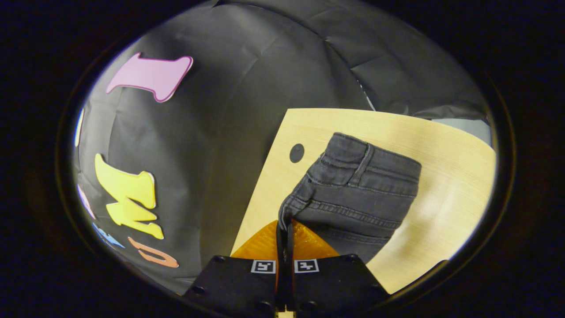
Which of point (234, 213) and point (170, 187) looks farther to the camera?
point (234, 213)

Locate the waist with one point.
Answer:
[304, 205]

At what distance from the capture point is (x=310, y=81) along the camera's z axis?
44.8cm

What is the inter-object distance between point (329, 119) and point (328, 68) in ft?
1.07

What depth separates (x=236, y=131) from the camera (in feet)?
1.41

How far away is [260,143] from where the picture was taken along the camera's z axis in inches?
19.69

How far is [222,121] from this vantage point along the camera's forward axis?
38.9cm

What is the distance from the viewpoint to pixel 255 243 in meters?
0.09

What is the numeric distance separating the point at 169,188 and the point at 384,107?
1111 millimetres

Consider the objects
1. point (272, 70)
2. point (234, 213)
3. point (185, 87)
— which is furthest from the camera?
point (234, 213)

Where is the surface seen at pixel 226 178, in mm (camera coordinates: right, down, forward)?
(-196, 60, 455)

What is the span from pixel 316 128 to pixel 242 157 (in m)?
0.27

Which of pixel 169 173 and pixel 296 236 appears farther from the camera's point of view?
pixel 169 173

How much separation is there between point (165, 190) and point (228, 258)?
0.44 m

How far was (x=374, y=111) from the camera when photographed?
22.9 cm

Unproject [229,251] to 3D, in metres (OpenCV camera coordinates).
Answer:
(-0.293, 0.545, 0.587)

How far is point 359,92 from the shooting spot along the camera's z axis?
1.951 feet

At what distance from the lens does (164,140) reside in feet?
0.97
